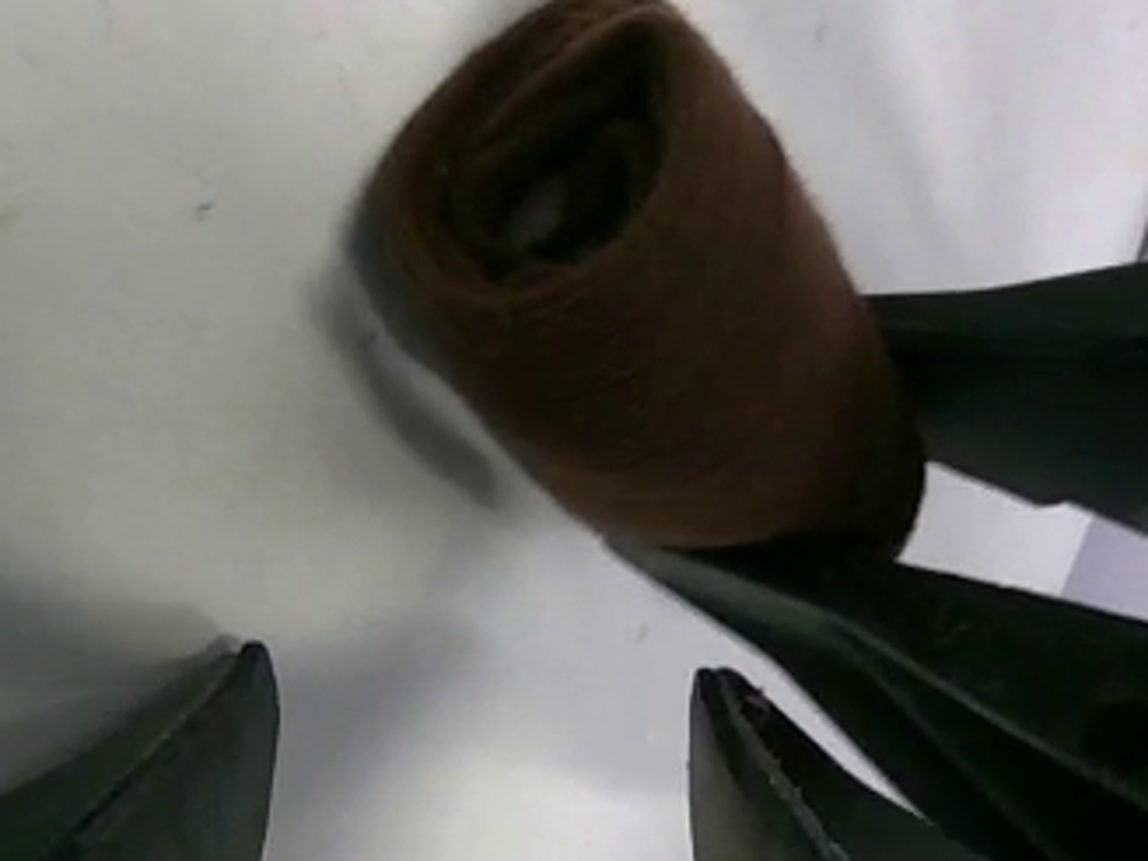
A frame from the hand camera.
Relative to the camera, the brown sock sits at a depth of 5 inches.
